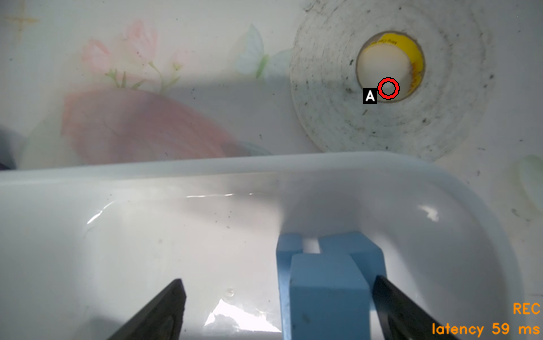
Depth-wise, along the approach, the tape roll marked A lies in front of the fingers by 0.076 meters.
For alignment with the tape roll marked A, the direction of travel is right.
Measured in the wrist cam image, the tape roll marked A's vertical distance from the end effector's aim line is 0.080 meters up.
